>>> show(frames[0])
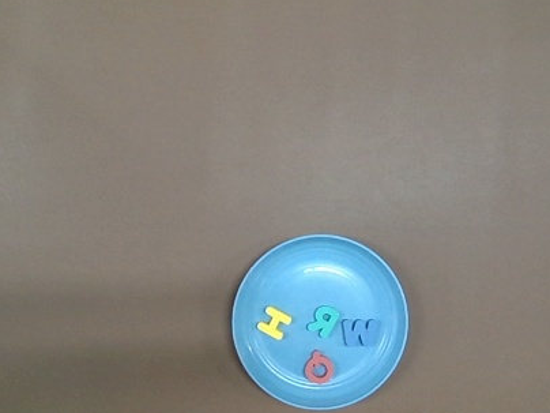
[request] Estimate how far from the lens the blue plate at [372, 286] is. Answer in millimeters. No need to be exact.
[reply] 597
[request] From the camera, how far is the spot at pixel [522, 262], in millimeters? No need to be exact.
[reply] 600
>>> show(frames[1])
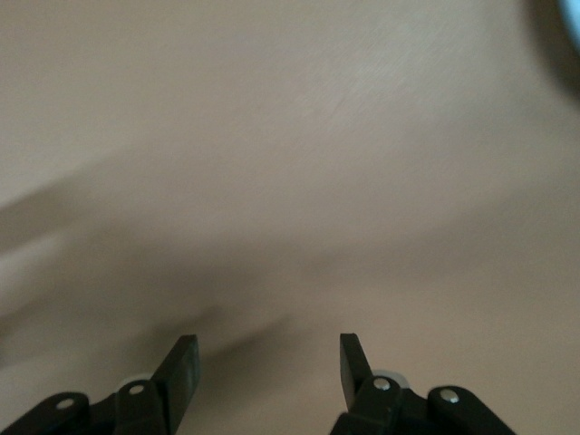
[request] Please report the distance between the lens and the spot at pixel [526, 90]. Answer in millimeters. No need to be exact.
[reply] 236
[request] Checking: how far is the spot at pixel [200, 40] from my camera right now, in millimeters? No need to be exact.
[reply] 232
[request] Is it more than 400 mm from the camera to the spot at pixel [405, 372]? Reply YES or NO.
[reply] NO.
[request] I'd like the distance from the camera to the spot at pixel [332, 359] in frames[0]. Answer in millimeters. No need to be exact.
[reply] 597
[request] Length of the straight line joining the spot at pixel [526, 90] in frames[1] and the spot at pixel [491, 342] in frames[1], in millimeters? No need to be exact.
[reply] 181
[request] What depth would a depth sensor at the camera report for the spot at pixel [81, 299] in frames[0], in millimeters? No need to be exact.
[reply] 614
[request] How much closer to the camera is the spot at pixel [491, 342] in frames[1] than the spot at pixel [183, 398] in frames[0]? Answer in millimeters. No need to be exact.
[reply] 347
